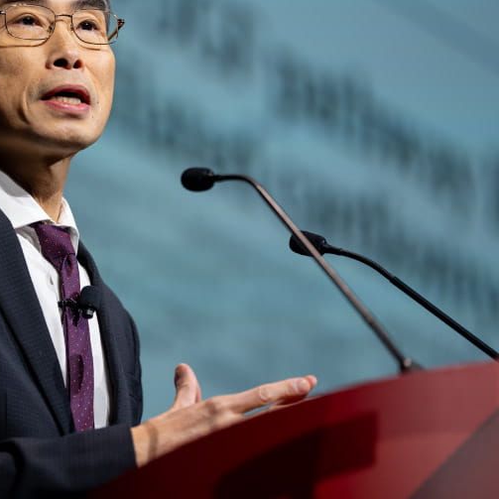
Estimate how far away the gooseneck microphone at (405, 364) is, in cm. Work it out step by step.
Edges: (188, 169), (422, 367)
Physical size across the line of sight ≈ 29.7 cm
Size in the image = √((422 - 188)² + (367 - 169)²) = 307 px
Focal length ≈ 4840 px
Distance = focal length · physical size / size in the image = 4840 · 29.7 / 307 = 468.2 cm
